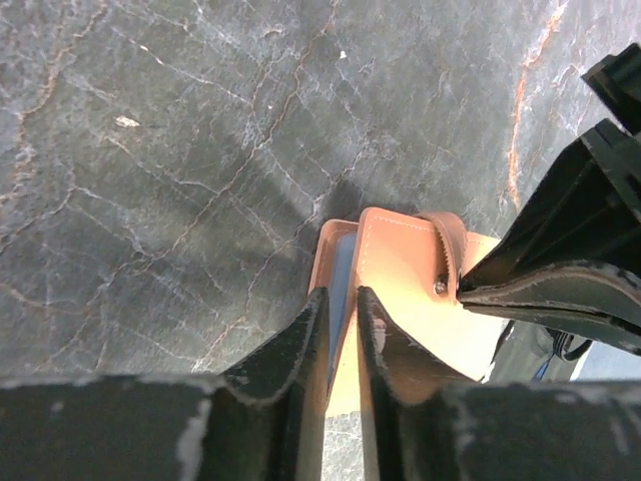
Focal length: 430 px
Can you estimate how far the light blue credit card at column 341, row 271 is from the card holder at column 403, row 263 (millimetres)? 24 millimetres
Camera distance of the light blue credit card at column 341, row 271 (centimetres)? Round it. 17 centimetres
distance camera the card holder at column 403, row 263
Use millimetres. 167 millimetres
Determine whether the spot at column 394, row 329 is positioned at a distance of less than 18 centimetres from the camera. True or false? True
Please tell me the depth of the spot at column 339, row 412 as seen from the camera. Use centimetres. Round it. 16 centimetres
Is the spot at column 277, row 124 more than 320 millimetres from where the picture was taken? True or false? False
